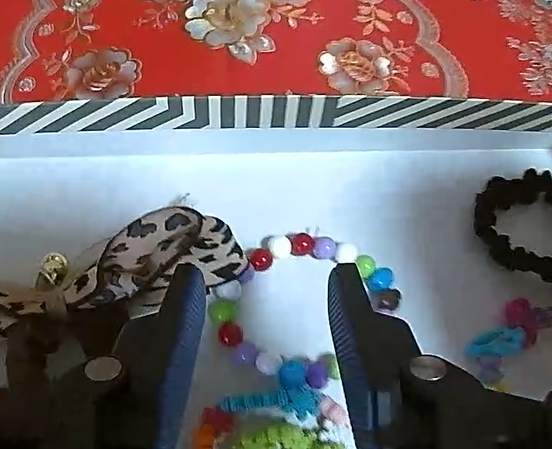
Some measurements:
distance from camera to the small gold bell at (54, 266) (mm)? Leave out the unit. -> 175
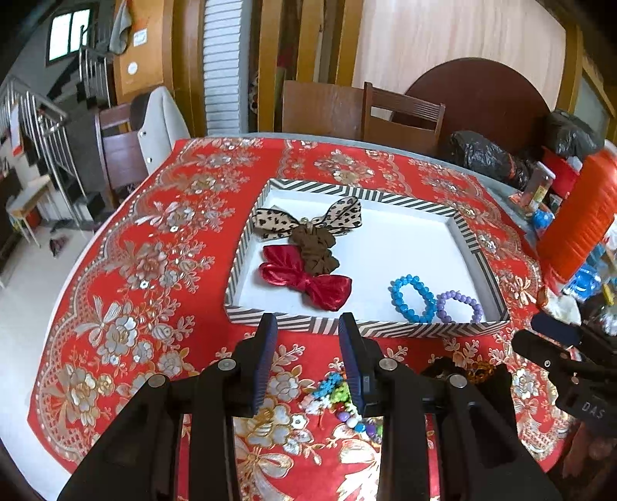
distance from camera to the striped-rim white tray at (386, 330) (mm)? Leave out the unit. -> 213
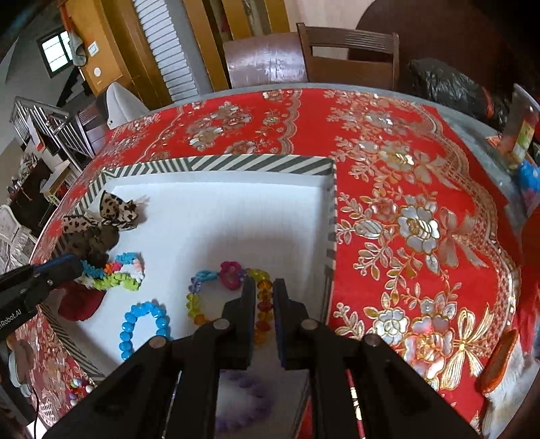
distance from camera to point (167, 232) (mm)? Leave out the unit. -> 193
